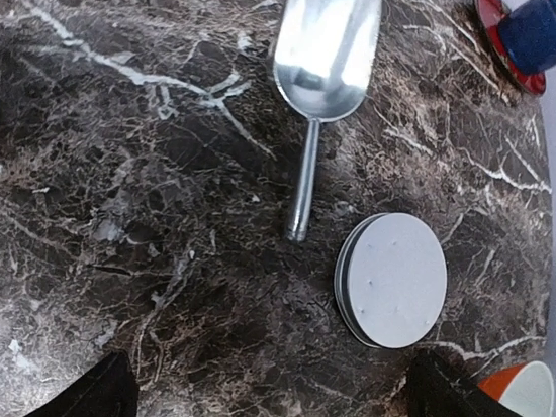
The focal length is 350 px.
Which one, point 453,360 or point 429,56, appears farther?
point 429,56

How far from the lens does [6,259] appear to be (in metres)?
0.129

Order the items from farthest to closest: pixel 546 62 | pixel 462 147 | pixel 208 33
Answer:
1. pixel 546 62
2. pixel 462 147
3. pixel 208 33

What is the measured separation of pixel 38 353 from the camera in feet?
0.417

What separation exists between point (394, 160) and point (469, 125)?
0.112m

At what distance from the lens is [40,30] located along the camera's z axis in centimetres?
14.8

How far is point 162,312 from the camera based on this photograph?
155 millimetres

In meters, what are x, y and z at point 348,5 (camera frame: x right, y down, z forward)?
(0.039, -0.111, 0.165)

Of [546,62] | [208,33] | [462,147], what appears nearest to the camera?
[208,33]

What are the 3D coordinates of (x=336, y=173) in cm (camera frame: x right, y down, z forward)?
(3.5, -2.1, 20.7)

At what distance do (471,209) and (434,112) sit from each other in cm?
8.5

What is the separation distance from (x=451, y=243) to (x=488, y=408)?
0.649 feet

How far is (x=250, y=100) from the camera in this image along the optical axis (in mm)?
192

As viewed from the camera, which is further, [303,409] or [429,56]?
[429,56]

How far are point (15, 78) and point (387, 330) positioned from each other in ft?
0.835

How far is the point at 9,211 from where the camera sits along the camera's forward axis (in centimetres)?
13.3

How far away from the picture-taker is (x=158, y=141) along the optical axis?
6.62 inches

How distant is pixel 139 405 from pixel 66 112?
152 mm

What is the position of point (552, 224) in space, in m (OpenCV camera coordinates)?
(0.323, 0.022, 0.320)

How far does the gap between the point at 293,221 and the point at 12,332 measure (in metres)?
0.152

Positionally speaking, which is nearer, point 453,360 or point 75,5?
point 75,5

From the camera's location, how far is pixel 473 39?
0.316m

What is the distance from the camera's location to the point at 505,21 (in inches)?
12.69
